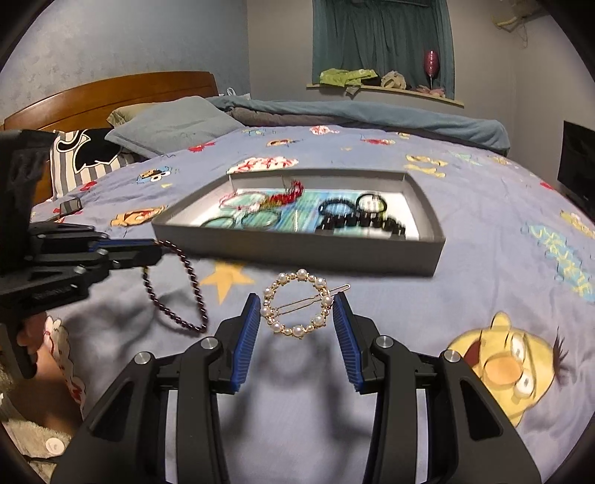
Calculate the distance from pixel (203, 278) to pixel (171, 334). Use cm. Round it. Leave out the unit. 6
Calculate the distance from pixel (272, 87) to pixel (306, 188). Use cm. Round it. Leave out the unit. 237
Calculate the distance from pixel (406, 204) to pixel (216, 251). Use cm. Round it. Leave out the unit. 24
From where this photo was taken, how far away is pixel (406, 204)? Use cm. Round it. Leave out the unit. 28
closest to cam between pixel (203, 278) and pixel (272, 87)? pixel (203, 278)
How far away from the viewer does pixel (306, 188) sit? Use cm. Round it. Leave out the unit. 35
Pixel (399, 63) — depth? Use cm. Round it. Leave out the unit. 187
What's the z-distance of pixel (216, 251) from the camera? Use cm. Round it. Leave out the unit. 21
